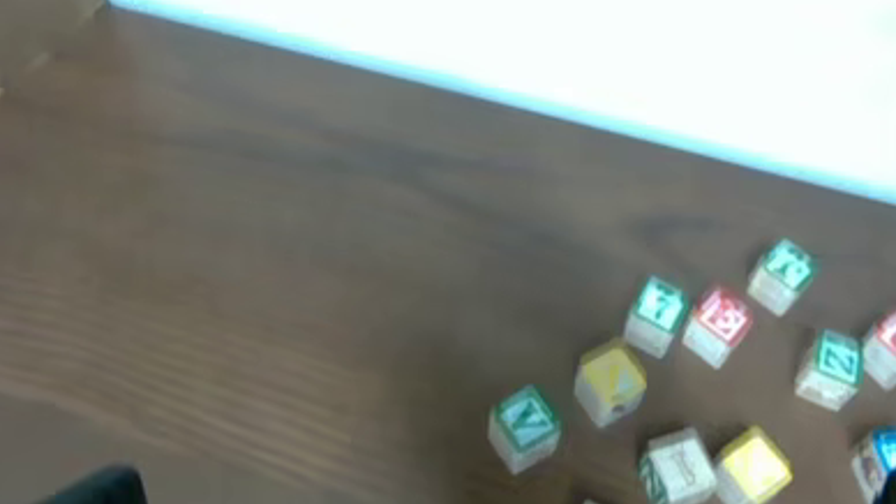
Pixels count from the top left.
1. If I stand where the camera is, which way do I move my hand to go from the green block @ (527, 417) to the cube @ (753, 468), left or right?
right
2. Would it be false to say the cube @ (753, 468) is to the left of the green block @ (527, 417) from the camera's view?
yes
